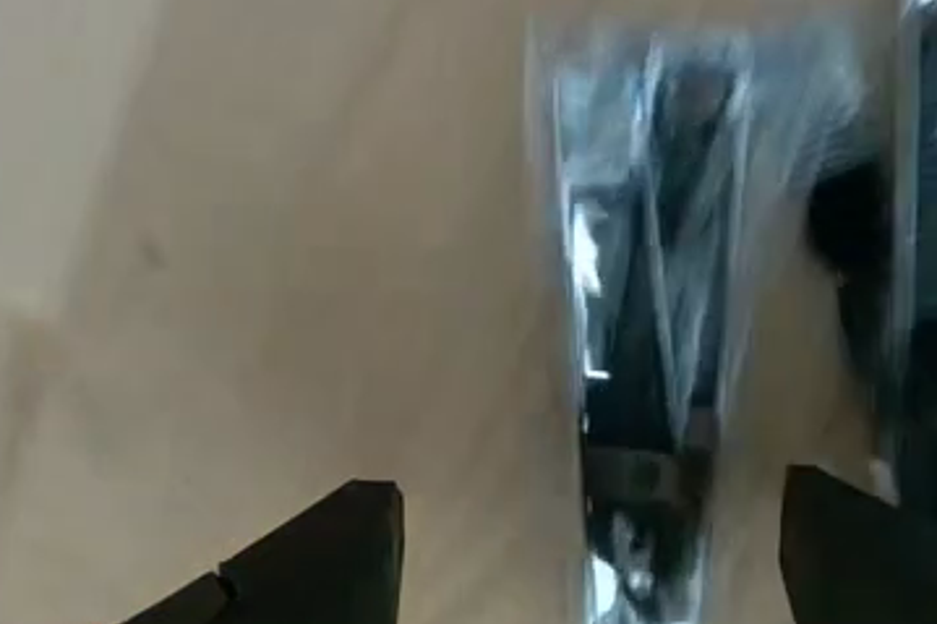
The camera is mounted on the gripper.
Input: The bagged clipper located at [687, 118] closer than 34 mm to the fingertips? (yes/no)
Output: No
